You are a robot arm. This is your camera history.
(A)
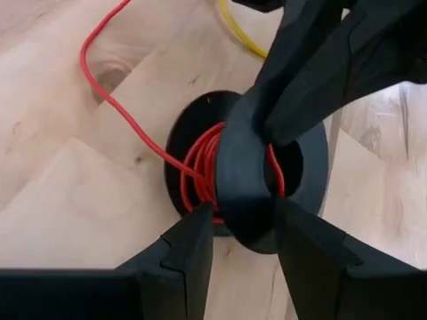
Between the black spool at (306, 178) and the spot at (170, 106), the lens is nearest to the black spool at (306, 178).
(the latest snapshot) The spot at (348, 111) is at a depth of 21.9 cm.
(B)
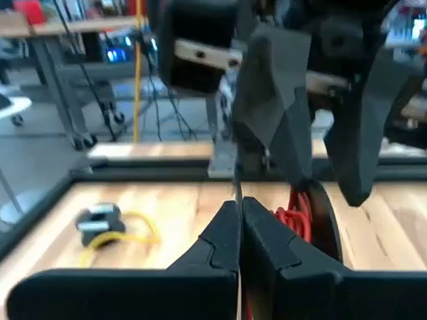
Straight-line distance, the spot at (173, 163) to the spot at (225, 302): 57.3 cm.
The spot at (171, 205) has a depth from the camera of 50.5 cm.
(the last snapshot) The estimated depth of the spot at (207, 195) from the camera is 52.0 cm.
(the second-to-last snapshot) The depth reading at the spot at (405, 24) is 10.5 cm.
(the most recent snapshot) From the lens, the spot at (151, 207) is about 50.3 cm away.
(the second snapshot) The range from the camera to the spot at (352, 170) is 12.6 cm.
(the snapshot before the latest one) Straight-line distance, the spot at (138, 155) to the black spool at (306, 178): 7.5 cm.
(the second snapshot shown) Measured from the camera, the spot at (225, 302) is 3.4 cm away.
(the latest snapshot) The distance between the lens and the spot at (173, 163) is 60.1 cm.
